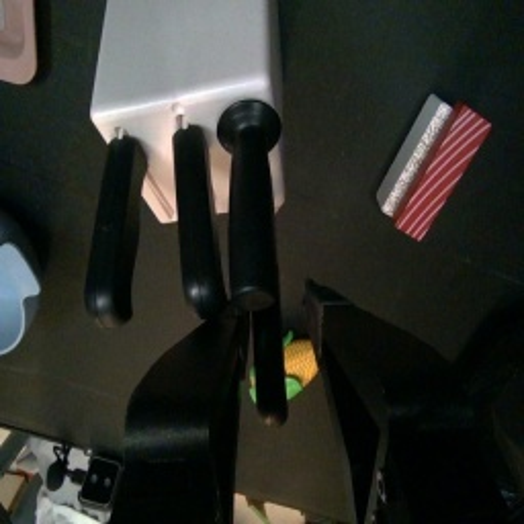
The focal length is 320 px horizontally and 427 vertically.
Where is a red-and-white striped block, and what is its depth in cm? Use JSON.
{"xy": [467, 129], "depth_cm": 21.2}
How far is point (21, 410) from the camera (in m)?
0.426
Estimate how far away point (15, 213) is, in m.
0.293
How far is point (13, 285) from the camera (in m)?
0.323
